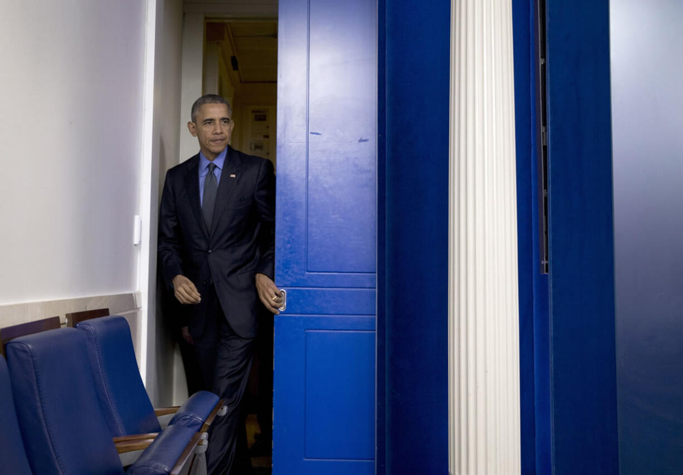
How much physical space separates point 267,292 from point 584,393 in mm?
1692

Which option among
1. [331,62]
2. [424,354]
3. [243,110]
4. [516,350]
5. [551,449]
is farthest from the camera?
[243,110]

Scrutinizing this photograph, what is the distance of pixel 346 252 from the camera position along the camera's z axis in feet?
10.8

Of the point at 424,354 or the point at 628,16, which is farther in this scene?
the point at 424,354

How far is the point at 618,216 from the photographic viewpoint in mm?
1942

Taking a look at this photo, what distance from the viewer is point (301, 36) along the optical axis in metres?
3.39

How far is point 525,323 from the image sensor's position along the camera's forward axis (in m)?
2.34

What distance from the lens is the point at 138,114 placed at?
10.4ft

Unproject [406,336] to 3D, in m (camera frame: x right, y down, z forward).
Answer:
(0.31, 0.47, 2.87)

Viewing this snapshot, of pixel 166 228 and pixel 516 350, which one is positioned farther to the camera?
pixel 166 228

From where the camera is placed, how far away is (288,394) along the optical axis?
127 inches

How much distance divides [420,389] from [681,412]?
1152 mm

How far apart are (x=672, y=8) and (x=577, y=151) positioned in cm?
53

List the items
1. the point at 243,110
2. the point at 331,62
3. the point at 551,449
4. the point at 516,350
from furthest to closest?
the point at 243,110, the point at 331,62, the point at 551,449, the point at 516,350

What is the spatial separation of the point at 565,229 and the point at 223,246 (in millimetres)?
1846

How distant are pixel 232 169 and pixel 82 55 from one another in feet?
4.03

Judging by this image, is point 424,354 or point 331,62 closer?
point 424,354

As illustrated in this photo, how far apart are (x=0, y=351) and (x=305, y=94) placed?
2.23 metres

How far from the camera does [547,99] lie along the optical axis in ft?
7.54

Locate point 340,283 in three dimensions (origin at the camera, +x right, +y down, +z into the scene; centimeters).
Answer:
(0, 25, 329)

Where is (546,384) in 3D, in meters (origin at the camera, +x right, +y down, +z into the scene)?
(0.82, 0.58, 2.43)

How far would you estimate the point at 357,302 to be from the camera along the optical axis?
3275mm

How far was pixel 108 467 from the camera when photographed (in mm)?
1618
